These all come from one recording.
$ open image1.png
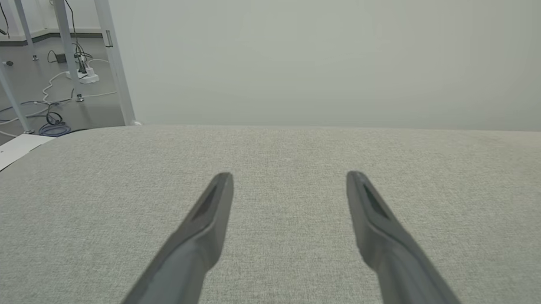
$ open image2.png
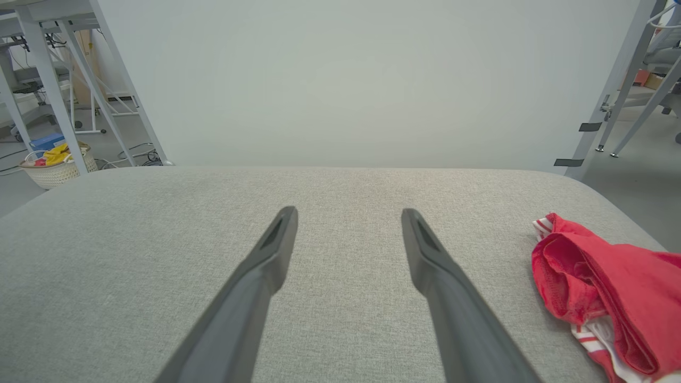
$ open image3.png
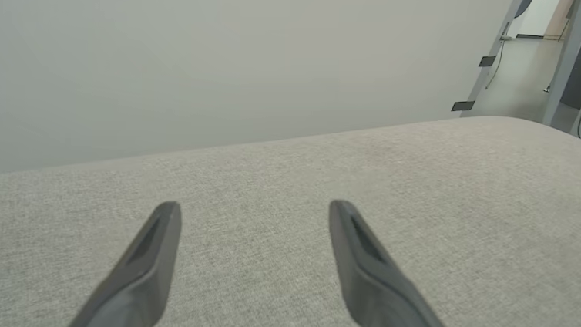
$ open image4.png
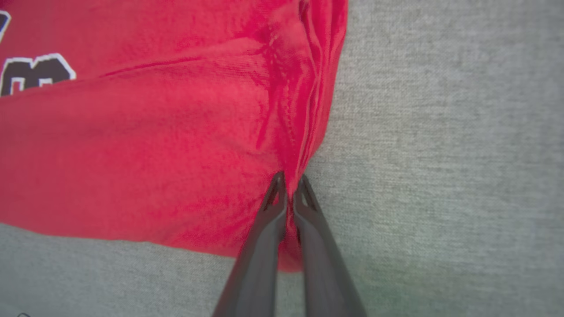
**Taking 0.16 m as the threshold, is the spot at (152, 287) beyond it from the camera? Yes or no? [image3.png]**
no

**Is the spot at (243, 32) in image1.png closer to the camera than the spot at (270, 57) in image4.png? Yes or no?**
no

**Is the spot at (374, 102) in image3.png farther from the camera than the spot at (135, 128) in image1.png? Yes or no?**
yes

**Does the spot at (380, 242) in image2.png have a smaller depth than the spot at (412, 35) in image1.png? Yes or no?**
yes

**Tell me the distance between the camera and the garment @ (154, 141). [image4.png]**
around 0.11 m

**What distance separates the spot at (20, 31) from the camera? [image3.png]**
around 0.38 m

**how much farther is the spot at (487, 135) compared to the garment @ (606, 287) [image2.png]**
around 0.43 m

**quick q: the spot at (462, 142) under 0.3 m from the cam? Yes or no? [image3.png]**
no

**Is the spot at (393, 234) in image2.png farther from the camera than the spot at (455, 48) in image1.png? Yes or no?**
no

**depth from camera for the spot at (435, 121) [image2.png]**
around 0.64 m

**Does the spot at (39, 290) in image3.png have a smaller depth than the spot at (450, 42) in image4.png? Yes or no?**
no

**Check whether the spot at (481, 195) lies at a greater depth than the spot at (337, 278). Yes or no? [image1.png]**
yes

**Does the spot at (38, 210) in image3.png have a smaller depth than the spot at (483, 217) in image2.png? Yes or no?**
yes

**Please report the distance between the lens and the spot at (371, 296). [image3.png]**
around 0.08 m

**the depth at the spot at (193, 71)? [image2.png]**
around 0.67 m

